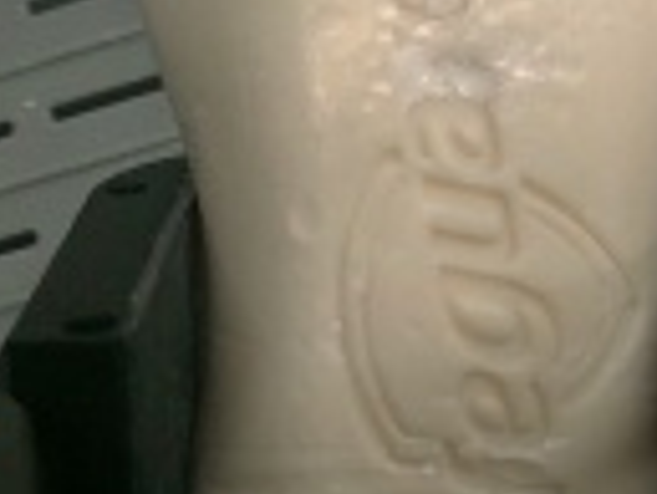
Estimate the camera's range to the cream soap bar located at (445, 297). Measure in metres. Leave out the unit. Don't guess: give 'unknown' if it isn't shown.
0.085
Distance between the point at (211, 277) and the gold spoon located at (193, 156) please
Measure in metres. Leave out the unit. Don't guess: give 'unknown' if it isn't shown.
unknown
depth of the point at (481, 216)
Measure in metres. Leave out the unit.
0.085
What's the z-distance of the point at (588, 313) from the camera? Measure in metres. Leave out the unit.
0.087
